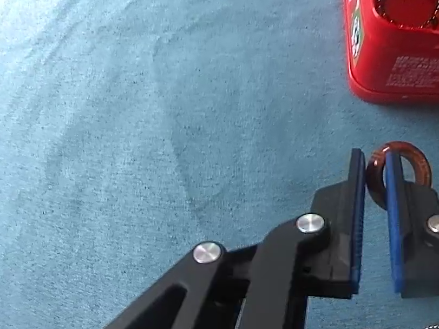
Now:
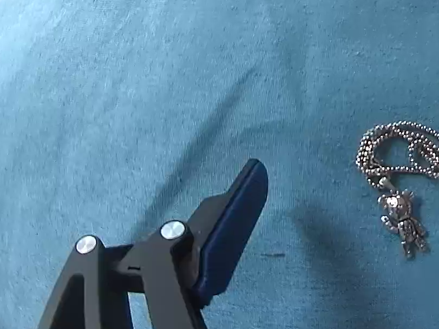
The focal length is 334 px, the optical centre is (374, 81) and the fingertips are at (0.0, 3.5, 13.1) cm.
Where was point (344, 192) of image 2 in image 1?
out of view
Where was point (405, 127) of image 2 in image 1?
out of view
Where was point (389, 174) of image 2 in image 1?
out of view
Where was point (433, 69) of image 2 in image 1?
[379, 274]
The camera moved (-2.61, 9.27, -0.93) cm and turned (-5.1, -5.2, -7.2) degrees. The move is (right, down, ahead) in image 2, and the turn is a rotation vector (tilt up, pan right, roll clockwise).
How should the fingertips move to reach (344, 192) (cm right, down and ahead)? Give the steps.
Match in image 1: out of view, so can't triangulate
Depth ≈ 13.6 cm
Right of the camera ≈ -1.3 cm
Down from the camera ≈ 4.7 cm
Offset = (right, down, depth) - fingertips = (-1.3, 4.7, 13.6) - (0.0, 3.5, 13.1) = (-1.3, 1.2, 0.5) cm
If I closed now, would that point be between the fingertips? maybe
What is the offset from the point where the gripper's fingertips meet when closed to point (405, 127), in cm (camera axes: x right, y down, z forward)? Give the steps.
Match in image 1: out of view, so can't triangulate
Depth ≈ 15.3 cm
Right of the camera = (x - centre x) * depth / focal length = (405 - 374) * 15.3 / 334 = 1.4 cm
Down from the camera = (y - centre y) * depth / focal length = (127 - 81) * 15.3 / 334 = 2.1 cm
Offset = (right, down, depth) - fingertips = (1.4, 2.1, 15.3) - (0.0, 3.5, 13.1) = (1.4, -1.4, 2.2) cm
If I closed now, would that point be between the fingertips? no
